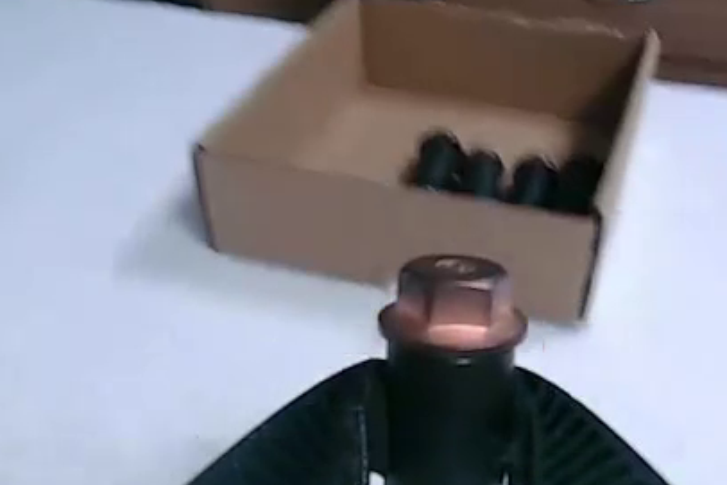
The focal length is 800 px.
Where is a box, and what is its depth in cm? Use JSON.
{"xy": [326, 176], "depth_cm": 27.7}
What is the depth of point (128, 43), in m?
0.465
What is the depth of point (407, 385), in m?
0.118
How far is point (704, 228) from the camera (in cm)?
34.3
